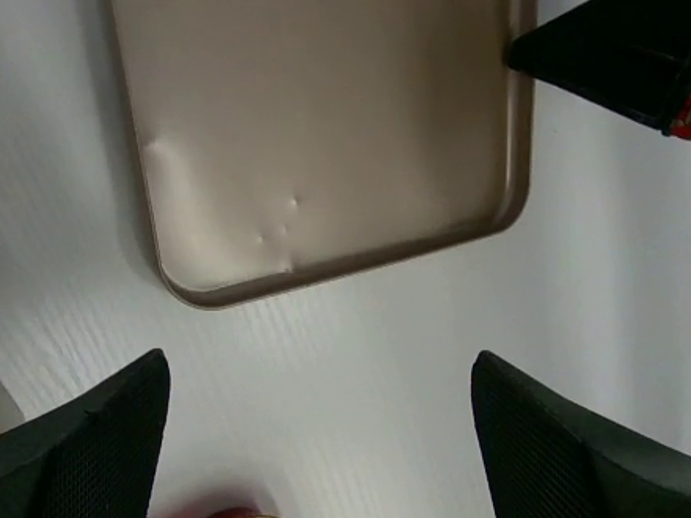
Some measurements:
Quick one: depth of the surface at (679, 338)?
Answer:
About 43.9 centimeters.
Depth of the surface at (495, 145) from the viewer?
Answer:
About 30.0 centimeters.
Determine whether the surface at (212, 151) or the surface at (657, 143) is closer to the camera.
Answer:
The surface at (212, 151).
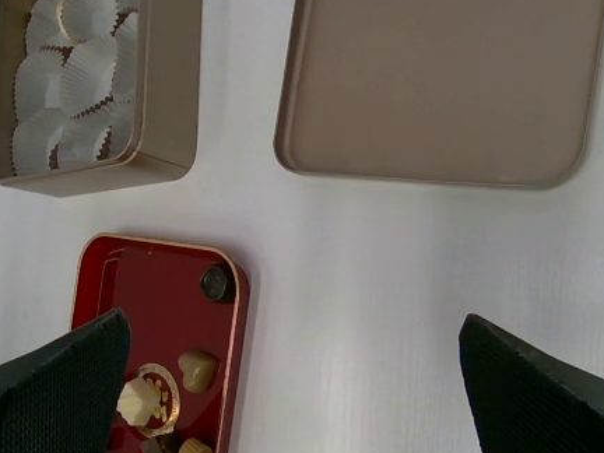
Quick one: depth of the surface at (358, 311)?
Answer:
About 33.0 centimeters.
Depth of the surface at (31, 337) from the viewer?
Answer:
About 49.4 centimeters.
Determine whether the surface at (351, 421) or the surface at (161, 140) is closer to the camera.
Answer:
The surface at (351, 421).
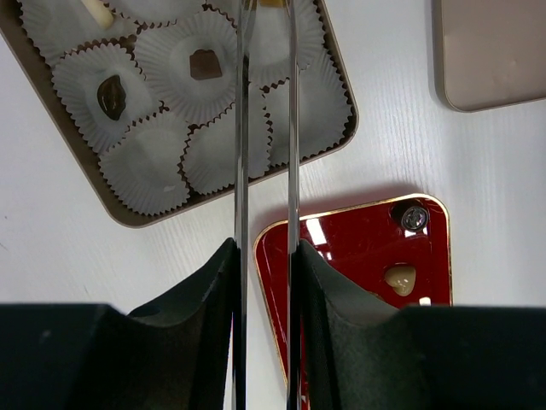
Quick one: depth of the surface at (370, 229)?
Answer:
About 29.8 centimeters.
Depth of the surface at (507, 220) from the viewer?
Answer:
About 30.1 centimeters.
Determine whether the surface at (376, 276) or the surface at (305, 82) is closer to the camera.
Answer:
The surface at (305, 82).
